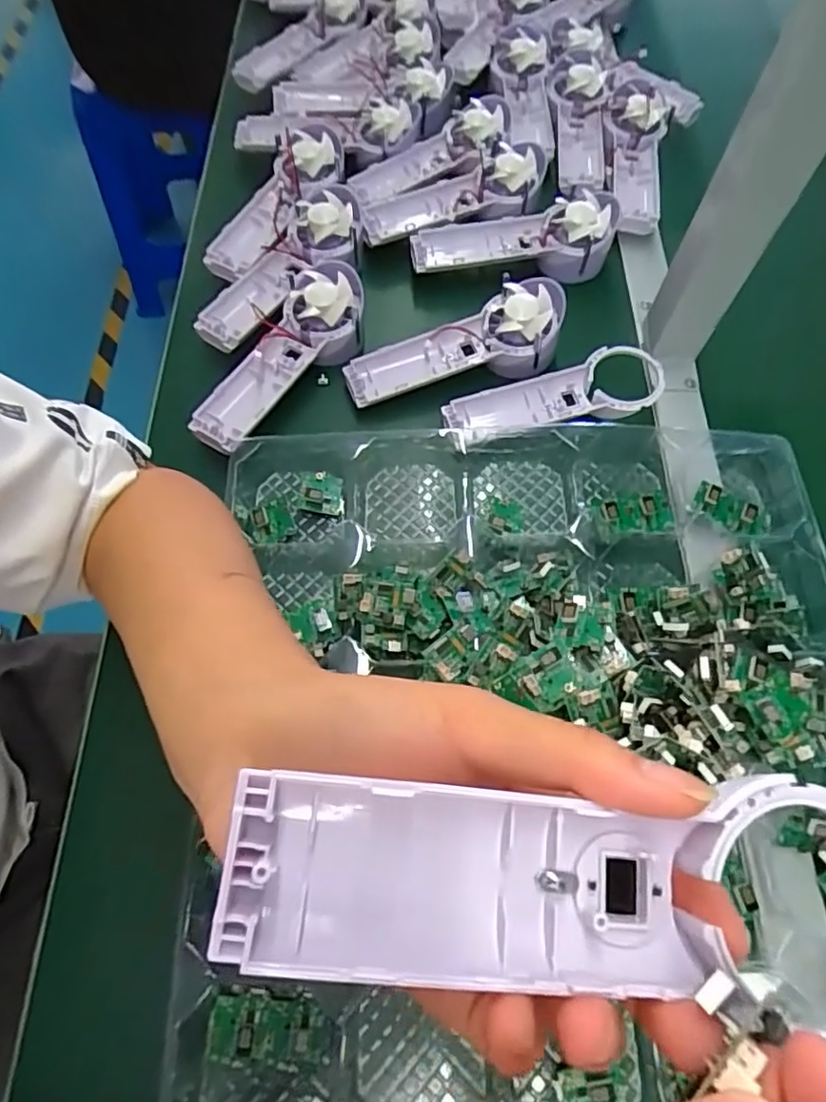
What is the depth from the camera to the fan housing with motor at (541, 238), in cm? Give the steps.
Edge pixels: (414, 271), (618, 218)
Physical size across the line of sight ≈ 18.5 cm
Size in the image = sqrt((618 - 414)^2 + (271 - 218)^2) = 211 px
Focal length ≈ 610 px
Distance from the camera = focal length * physical size / size in the image = 610 * 18.5 / 211 = 53.5 cm
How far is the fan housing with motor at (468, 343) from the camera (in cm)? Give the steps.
Edge pixels: (343, 367), (560, 327)
Physical size across the line of sight ≈ 17.2 cm
Size in the image = sqrt((560 - 343)^2 + (367 - 327)^2) = 221 px
Distance from the camera = focal length * physical size / size in the image = 610 * 17.2 / 221 = 47.5 cm
